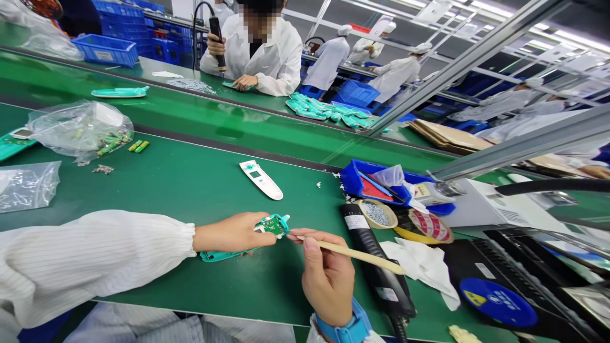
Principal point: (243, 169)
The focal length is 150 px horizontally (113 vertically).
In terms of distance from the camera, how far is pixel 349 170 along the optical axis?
36.6cm

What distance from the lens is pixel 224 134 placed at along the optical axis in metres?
0.978

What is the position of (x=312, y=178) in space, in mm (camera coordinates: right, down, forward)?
(173, 30, 378)

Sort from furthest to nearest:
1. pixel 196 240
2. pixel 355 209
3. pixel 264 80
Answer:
1. pixel 264 80
2. pixel 355 209
3. pixel 196 240

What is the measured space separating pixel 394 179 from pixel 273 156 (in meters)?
0.269

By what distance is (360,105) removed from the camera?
7.933ft

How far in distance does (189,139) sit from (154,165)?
0.402 feet

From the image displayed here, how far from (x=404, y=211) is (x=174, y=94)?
0.876 meters

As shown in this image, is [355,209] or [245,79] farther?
[245,79]

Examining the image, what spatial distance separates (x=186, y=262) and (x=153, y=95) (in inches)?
25.31

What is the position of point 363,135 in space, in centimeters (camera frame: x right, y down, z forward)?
(51.8, -19.7, 64.7)

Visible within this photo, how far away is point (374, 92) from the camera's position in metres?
2.325

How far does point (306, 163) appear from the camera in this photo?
1.320ft

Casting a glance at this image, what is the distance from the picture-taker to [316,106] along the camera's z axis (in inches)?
27.15

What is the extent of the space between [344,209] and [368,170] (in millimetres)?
168

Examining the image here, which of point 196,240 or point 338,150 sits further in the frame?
point 338,150

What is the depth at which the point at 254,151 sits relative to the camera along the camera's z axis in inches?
15.17

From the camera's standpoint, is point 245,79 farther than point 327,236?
Yes

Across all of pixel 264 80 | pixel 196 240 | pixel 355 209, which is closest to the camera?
pixel 196 240

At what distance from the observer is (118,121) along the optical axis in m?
0.291

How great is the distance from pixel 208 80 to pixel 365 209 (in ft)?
3.126

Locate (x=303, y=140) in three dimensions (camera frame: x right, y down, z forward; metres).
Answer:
(0.273, -0.179, 0.692)

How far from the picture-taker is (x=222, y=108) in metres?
1.003
